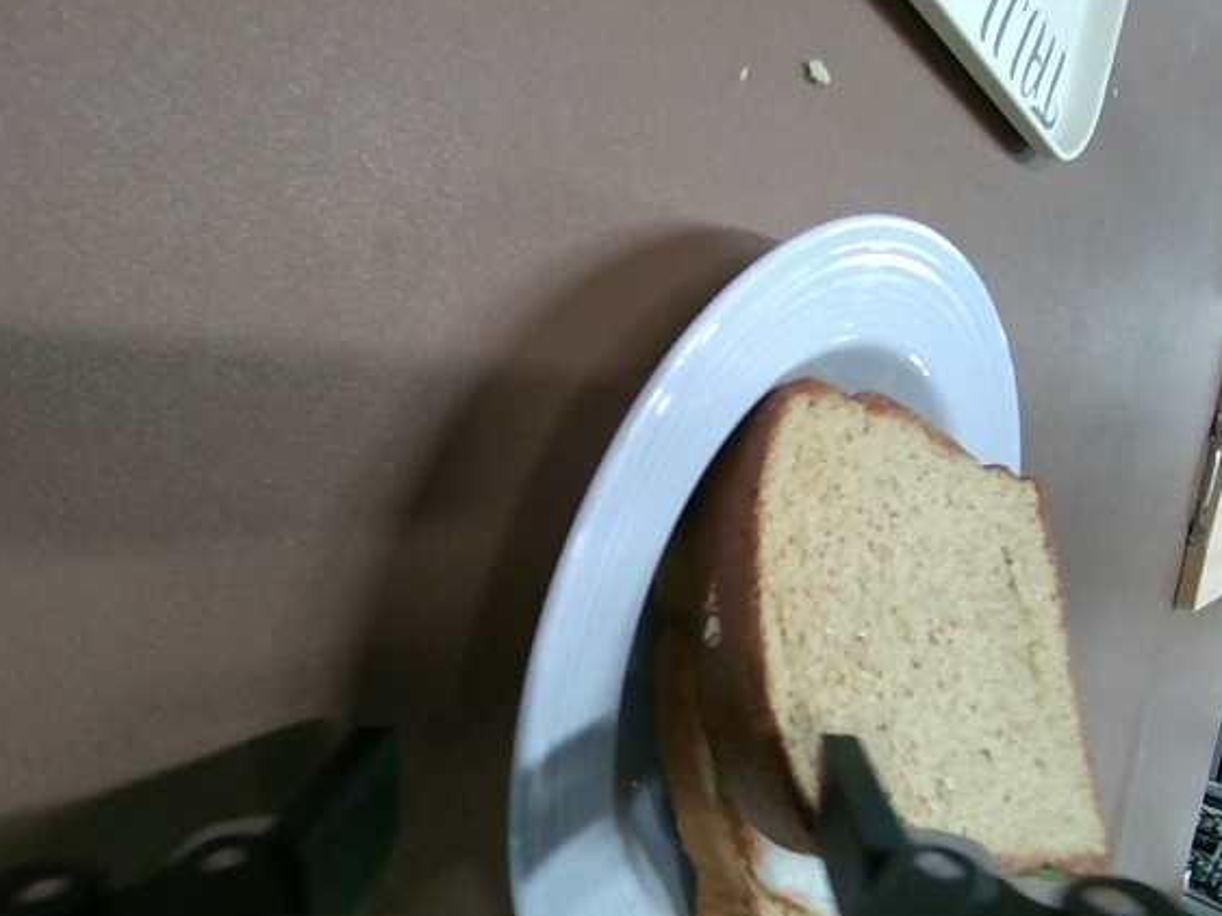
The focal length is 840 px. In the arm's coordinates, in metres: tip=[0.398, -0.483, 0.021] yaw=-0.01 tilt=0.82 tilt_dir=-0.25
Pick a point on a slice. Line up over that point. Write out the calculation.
Slice: at (877, 576)
Where the gripper would land: (598, 785)
Offset right in the image ≈ 0.070 m
Offset up in the image ≈ 0.029 m
Image right, in the arm's axes = (cos(yaw), sin(yaw)) = (cos(-0.01), sin(-0.01)) = (1.000, -0.010)
Image up, in the arm's axes = (-sin(yaw), cos(yaw)) = (0.010, 1.000)
Move = offset right × image right + offset up × image up = 0.070 × (1.000, -0.010) + 0.029 × (0.010, 1.000) = (0.070, 0.028) m
New position = tip + move = (0.398, -0.483) + (0.070, 0.028) = (0.468, -0.455) m
Length of the move = √(0.070² + 0.028²) = 0.075 m
Lined up before the move (within 0.02 m)? 0.075 ≥ 0.02, so no
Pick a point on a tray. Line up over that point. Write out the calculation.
Tray: at (1027, 11)
Where the gripper would land: (598, 785)
Offset right in the image ≈ 0.238 m
Offset up in the image ≈ 0.182 m
Image right, in the arm's axes = (cos(yaw), sin(yaw)) = (cos(-0.01), sin(-0.01)) = (1.000, -0.010)
Image up, in the arm's axes = (-sin(yaw), cos(yaw)) = (0.010, 1.000)
Move = offset right × image right + offset up × image up = 0.238 × (1.000, -0.010) + 0.182 × (0.010, 1.000) = (0.240, 0.180) m
New position = tip + move = (0.398, -0.483) + (0.240, 0.180) = (0.638, -0.303) m
Length of the move = √(0.240² + 0.180²) = 0.300 m
Lined up before the move (within 0.02 m)? 0.300 ≥ 0.02, so no
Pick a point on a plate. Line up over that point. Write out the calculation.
Plate: at (862, 304)
Where the gripper would land: (598, 785)
Offset right in the image ≈ 0.085 m
Offset up in the image ≈ 0.089 m
Image right, in the arm's axes = (cos(yaw), sin(yaw)) = (cos(-0.01), sin(-0.01)) = (1.000, -0.010)
Image up, in the arm's axes = (-sin(yaw), cos(yaw)) = (0.010, 1.000)
Move = offset right × image right + offset up × image up = 0.085 × (1.000, -0.010) + 0.089 × (0.010, 1.000) = (0.086, 0.088) m
New position = tip + move = (0.398, -0.483) + (0.086, 0.088) = (0.484, -0.395) m
Length of the move = √(0.086² + 0.088²) = 0.123 m
Lined up before the move (within 0.02 m)? 0.123 ≥ 0.02, so no
